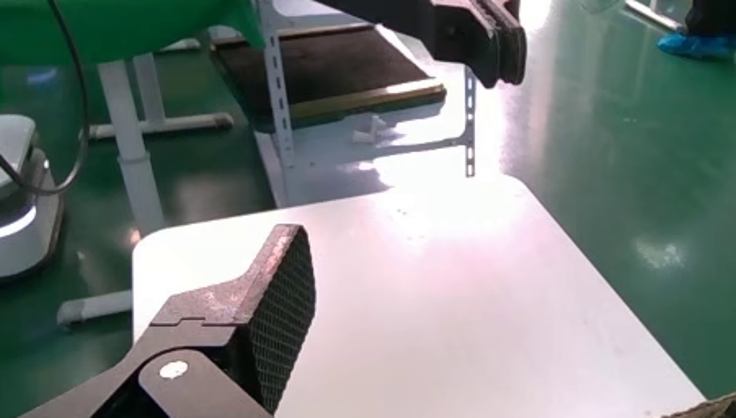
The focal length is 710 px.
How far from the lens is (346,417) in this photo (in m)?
0.740

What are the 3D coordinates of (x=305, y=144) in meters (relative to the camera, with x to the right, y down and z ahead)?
(-0.143, -0.158, 1.793)

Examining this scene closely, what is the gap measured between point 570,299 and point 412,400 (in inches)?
9.37

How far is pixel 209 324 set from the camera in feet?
0.383

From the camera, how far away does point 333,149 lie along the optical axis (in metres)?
1.813

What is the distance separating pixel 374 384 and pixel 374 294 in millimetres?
147

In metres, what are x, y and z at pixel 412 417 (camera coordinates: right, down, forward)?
(0.047, 0.211, 0.727)

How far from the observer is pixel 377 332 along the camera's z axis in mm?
837

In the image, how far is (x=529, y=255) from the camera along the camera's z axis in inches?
36.07

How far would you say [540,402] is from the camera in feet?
2.361

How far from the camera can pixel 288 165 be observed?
1.778 metres

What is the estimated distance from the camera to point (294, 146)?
1772mm

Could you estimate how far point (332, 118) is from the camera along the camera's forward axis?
5.878 ft

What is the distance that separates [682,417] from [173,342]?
1.207 feet

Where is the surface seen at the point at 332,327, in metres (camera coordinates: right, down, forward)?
(-0.038, 0.138, 0.855)
